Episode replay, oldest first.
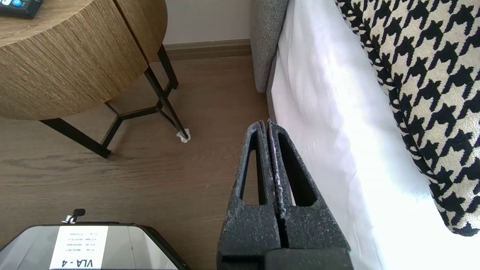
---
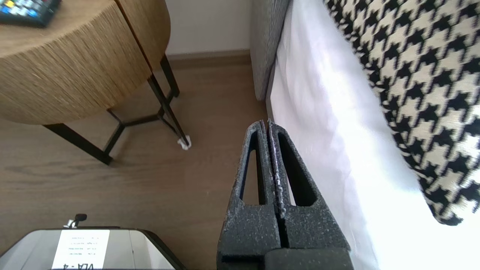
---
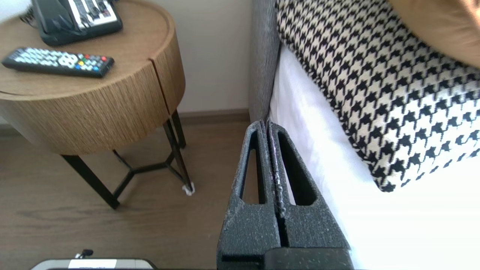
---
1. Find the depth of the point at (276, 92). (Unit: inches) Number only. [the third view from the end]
20.1
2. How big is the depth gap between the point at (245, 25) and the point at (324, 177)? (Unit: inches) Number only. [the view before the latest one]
22.7
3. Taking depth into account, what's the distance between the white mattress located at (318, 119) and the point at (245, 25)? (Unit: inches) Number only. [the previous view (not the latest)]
27.5
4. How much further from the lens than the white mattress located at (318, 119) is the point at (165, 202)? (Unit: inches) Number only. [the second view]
18.5
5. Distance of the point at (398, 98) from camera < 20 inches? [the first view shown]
yes
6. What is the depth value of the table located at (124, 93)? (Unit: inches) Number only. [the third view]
17.3
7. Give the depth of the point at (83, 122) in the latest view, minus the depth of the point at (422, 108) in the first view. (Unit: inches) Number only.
9.9
